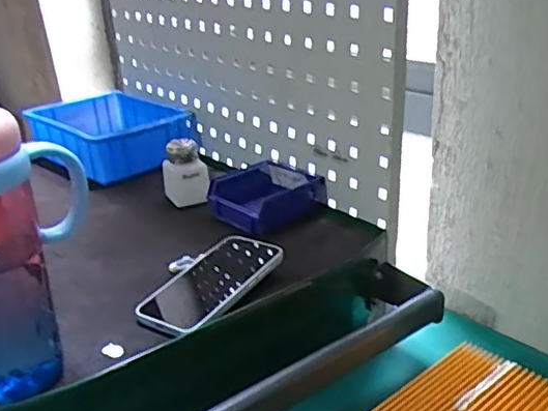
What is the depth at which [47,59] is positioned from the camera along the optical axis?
57.76 inches

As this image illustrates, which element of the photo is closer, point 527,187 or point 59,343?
point 59,343

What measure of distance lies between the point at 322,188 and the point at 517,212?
0.231 m

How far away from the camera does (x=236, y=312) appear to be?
22.80 inches

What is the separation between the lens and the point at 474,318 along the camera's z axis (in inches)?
29.50

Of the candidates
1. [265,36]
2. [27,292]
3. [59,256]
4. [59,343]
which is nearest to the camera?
[27,292]

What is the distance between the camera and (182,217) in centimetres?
80.4

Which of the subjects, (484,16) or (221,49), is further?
(221,49)

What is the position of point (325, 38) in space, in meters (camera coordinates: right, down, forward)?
(0.058, -0.180, 0.698)

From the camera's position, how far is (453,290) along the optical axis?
0.763 meters

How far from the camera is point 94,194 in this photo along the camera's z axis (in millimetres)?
885

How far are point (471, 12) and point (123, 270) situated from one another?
0.450m

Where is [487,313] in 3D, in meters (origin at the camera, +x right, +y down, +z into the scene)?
(0.261, 0.131, 0.736)

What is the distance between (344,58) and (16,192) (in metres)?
0.386

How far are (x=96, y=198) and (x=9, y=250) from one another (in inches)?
18.03

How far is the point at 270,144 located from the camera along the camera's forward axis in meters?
0.843

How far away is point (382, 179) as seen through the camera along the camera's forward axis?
0.693 meters

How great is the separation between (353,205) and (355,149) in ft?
0.231

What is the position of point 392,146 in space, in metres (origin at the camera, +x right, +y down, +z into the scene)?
(0.127, -0.062, 0.667)

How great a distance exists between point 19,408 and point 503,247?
514 millimetres

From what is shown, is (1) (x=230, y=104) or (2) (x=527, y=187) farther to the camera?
(1) (x=230, y=104)

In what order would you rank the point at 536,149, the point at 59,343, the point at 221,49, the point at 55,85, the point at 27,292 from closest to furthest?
1. the point at 27,292
2. the point at 59,343
3. the point at 536,149
4. the point at 221,49
5. the point at 55,85

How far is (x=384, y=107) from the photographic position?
0.655 m
